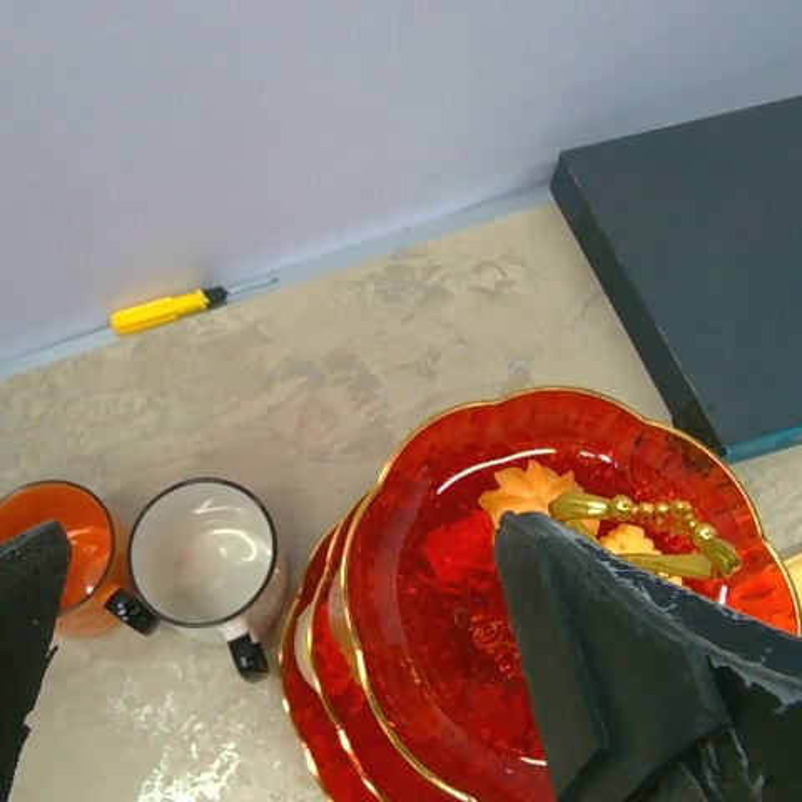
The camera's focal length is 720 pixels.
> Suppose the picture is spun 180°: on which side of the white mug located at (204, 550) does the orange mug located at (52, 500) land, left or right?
Right.
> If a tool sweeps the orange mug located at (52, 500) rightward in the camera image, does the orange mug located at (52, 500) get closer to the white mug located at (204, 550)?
Yes.
